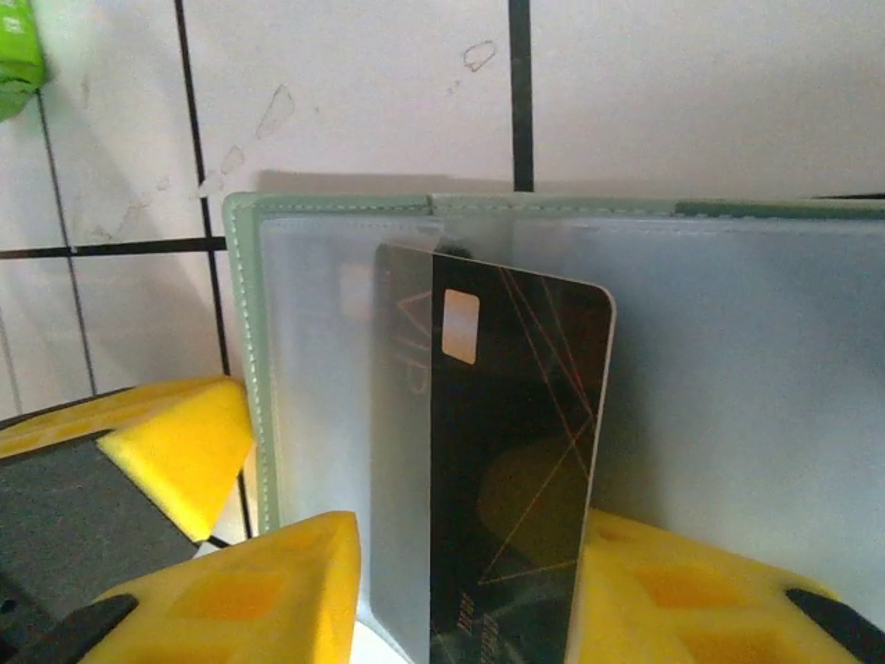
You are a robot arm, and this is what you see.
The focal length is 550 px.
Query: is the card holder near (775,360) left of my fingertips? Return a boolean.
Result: False
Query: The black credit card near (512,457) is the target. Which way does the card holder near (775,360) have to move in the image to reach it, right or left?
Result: Left
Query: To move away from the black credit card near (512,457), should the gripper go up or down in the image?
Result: Down
